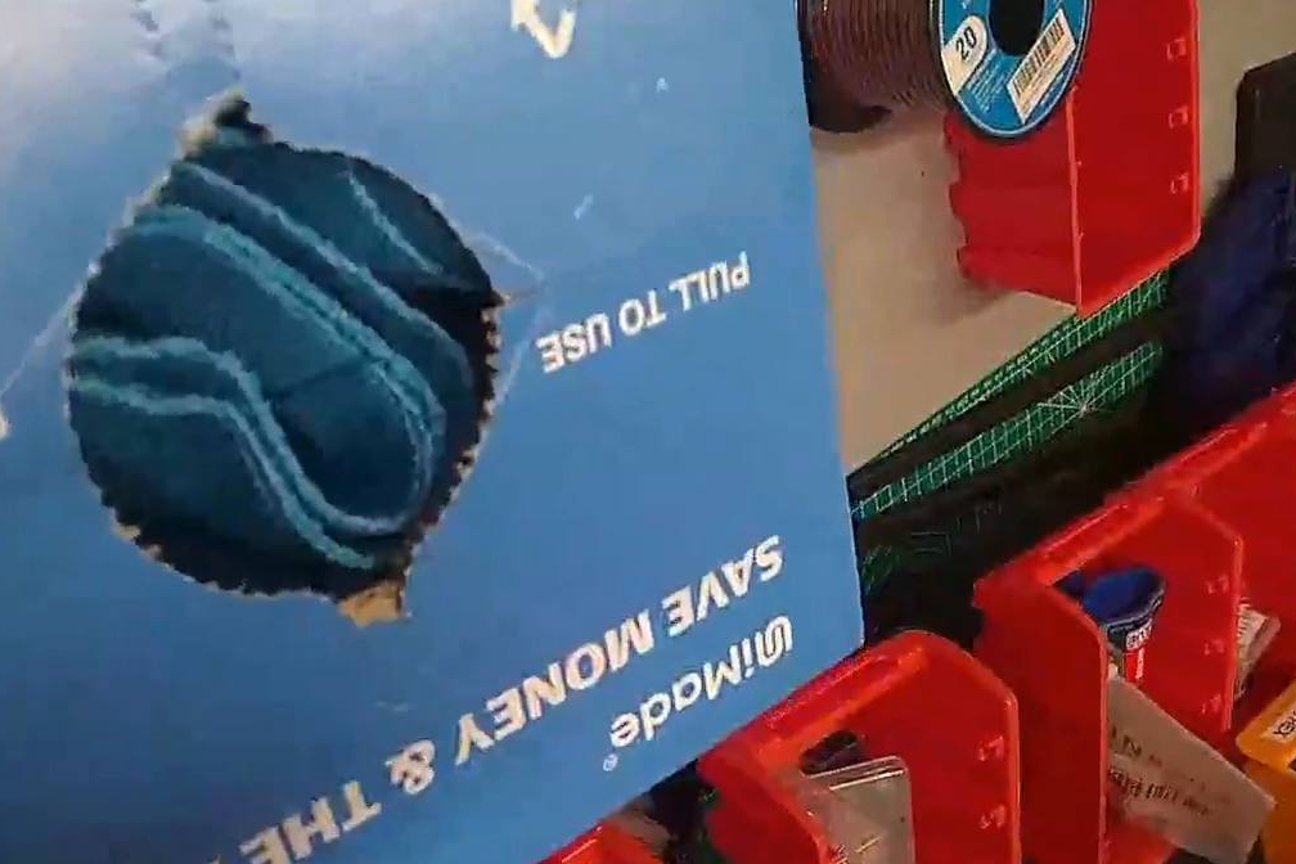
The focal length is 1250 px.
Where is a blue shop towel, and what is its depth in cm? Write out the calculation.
Location: (280, 373)
Edge pixels: (172, 568), (389, 171)
Apparent size = √((389 − 172)² + (568 − 171)²) = 452 px
True size ≈ 5.5 cm
Distance from the camera = focal length × true size / apparent size = 1250 × 5.5 / 452 = 15.2 cm
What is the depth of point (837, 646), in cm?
22.9
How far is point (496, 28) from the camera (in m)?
0.153
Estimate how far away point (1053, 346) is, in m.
0.656
